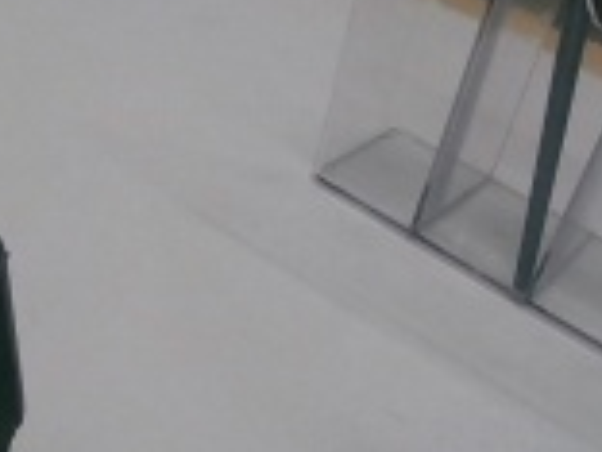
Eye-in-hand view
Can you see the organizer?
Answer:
Yep
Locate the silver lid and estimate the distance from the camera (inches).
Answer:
No silver lid in this image
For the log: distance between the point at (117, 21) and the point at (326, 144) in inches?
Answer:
Approx. 5.2 inches
